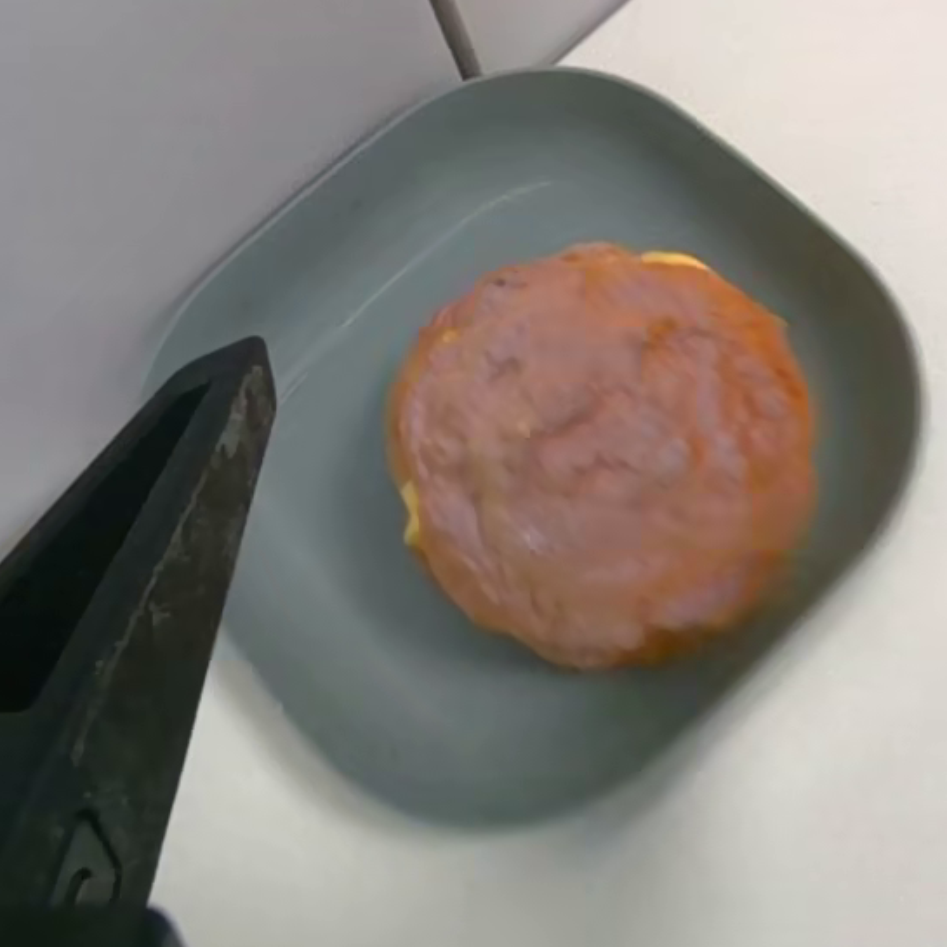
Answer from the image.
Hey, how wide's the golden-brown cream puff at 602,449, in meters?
It's about 0.071m across.
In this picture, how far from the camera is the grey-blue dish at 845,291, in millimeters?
216mm or so.
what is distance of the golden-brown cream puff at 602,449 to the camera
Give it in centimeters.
Depth: 18.2cm.
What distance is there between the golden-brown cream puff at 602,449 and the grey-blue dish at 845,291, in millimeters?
roughly 66mm
